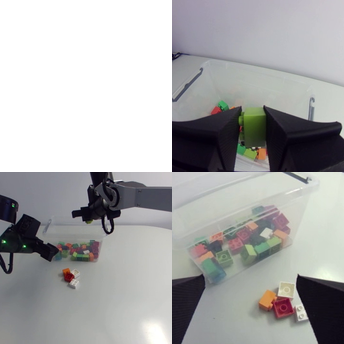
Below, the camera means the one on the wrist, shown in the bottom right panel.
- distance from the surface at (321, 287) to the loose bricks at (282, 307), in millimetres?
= 205
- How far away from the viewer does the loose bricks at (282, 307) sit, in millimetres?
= 265
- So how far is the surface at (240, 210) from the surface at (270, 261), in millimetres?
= 187
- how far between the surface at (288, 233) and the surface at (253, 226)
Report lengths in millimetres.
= 117
